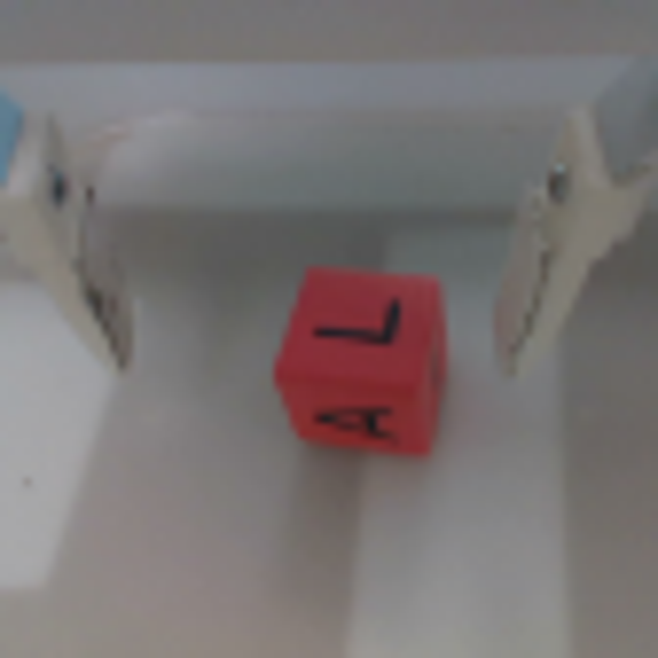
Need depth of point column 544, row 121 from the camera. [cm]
Roughly 27 cm from the viewpoint.

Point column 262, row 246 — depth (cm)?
26 cm from the camera.

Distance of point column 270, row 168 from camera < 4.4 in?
no

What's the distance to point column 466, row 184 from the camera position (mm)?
Looks like 262 mm.

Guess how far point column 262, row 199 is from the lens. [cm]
27 cm, roughly.

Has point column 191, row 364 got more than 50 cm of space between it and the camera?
no

